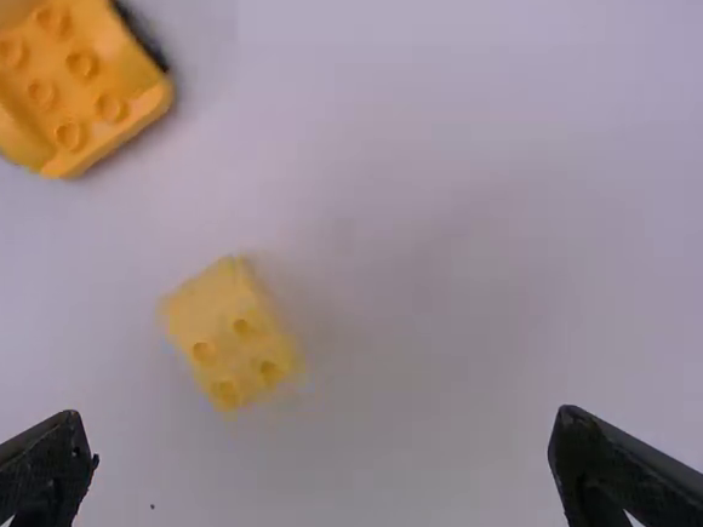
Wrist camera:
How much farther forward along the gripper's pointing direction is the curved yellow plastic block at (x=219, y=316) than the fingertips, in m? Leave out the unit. 0.065
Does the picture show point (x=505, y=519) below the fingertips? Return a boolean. true
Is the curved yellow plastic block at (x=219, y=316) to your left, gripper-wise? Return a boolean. true
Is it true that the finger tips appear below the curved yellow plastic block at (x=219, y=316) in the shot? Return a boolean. true
